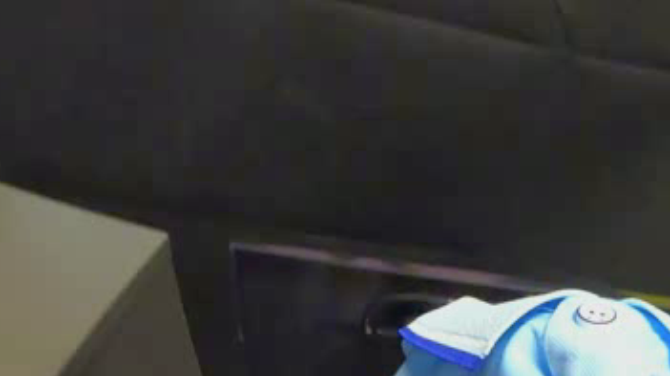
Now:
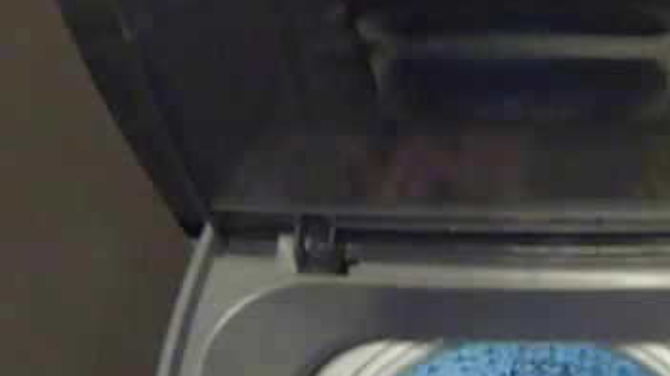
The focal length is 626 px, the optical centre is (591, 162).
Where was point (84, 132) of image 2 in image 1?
out of view
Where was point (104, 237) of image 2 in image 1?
out of view
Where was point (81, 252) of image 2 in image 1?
out of view
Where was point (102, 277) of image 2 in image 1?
out of view
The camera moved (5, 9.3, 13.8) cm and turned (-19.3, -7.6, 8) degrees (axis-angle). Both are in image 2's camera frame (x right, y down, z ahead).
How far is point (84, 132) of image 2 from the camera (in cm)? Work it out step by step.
Same point in image 1: out of view, so can't triangulate
Depth by eye ≈ 22.8 cm
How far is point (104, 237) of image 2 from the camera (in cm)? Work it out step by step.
Same point in image 1: out of view, so can't triangulate
Depth by eye ≈ 23.9 cm
